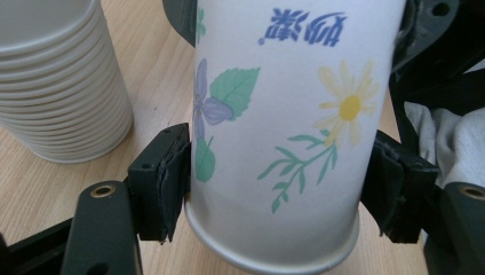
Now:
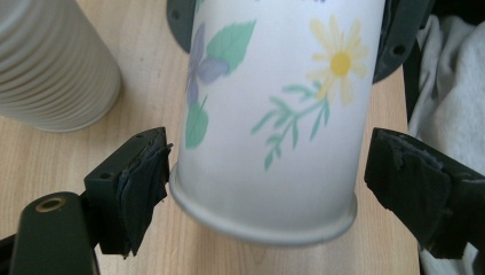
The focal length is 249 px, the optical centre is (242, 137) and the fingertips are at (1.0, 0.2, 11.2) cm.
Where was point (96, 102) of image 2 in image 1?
[104, 136]
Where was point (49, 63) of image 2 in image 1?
[73, 83]
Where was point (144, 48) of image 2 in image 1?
[160, 100]
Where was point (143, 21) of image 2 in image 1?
[164, 78]
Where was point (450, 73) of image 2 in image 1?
[449, 152]
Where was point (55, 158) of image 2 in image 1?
[46, 188]
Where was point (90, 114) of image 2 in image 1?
[96, 147]
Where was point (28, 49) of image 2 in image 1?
[59, 63]
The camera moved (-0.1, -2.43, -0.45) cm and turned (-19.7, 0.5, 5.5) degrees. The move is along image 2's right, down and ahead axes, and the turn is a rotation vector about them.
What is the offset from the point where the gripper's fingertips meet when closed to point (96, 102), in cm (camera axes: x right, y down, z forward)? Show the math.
Same point in image 1: (104, 136)
Lens distortion: small
With the camera's turn undone = (104, 136) rotated by (19.7, -0.5, -5.5) degrees = (90, 61)
Disparity in y = 61 − 102 = -41 px
Pixels from centre = 61 − 137 = -76 px
Depth = (focal length × move down − pixels from centre × move ahead) ÷ disparity = (249 × (-2.43) − (-76) × (-0.45)) ÷ (-41) = (-605.07 − 34.2) ÷ (-41) = -639.27 ÷ (-41) = 15.6 cm
Right of the camera = (x − centre x) × depth ÷ focal length = (96 − 242) × 15.6 ÷ 249 = -9.1 cm
Down from the camera = (y − centre y) × depth ÷ focal length = (102 − 137) × 15.6 ÷ 249 = -2.2 cm
Offset = (right, down, depth) − fingertips = (-9.1, -2.2, 15.6) − (1.0, 0.2, 11.2) = (-10.1, -2.4, 4.4) cm
Is that point where the fingertips would close? no
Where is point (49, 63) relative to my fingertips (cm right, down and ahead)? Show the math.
Same point in image 1: (73, 83)
Lens distortion: small
With the camera's turn undone = (73, 83) rotated by (19.7, -0.5, -5.5) degrees = (37, 2)
Disparity in y = 2 − 63 = -61 px
Pixels from centre = 2 − 137 = -135 px
Depth = (focal length × move down − pixels from centre × move ahead) ÷ disparity = (249 × (-2.43) − (-135) × (-0.45)) ÷ (-61) = (-605.07 − 60.75) ÷ (-61) = -665.82 ÷ (-61) = 10.9 cm
Right of the camera = (x − centre x) × depth ÷ focal length = (49 − 242) × 10.9 ÷ 249 = -8.4 cm
Down from the camera = (y − centre y) × depth ÷ focal length = (63 − 137) × 10.9 ÷ 249 = -3.2 cm
Offset = (right, down, depth) − fingertips = (-8.4, -3.2, 10.9) − (1.0, 0.2, 11.2) = (-9.4, -3.4, -0.3) cm
Is that point where the fingertips would close? no
